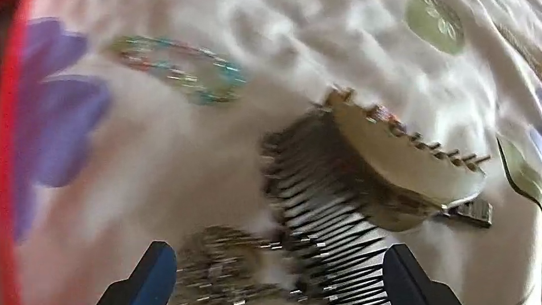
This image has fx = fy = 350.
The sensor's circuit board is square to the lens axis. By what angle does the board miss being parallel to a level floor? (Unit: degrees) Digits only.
27
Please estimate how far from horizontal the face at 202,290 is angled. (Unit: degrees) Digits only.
4
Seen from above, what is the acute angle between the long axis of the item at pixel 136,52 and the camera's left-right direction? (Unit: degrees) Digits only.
27
